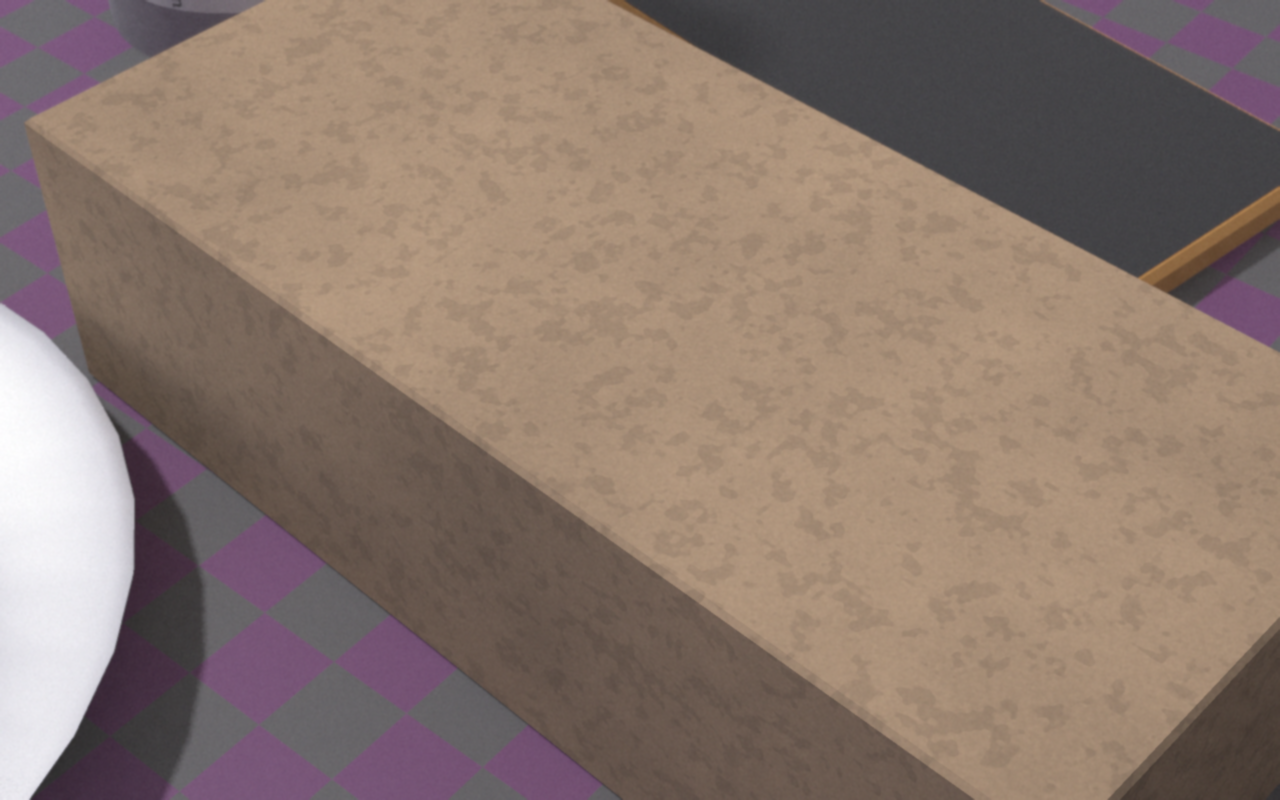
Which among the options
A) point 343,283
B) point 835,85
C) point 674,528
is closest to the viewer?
point 674,528

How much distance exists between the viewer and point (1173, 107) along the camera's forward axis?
40.4cm

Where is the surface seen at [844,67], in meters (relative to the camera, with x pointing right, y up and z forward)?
(0.042, 0.069, 0.415)

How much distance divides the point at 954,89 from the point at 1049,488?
167 mm

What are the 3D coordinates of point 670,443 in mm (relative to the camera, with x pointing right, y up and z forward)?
(4, -6, 267)

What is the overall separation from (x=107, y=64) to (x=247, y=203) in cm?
14.4

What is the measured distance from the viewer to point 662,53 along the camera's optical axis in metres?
0.334

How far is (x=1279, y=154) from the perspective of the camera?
15.47 inches

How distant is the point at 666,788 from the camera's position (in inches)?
11.03

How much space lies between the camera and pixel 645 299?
0.288 meters

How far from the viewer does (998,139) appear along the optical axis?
15.62 inches

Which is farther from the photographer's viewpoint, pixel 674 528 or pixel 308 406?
pixel 308 406

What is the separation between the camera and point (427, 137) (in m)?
0.317

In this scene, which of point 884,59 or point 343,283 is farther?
point 884,59

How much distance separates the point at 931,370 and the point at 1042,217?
112 millimetres

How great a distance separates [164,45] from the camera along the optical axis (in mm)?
428

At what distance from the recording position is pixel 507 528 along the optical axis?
0.274 metres

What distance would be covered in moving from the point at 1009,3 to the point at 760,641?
0.231 meters

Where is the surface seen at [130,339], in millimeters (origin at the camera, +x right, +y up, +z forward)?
(-86, 10, 336)

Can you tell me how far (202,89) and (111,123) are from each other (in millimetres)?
16

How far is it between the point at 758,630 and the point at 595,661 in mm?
39

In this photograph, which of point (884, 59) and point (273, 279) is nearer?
point (273, 279)

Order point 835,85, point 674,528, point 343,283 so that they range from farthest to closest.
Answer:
point 835,85, point 343,283, point 674,528
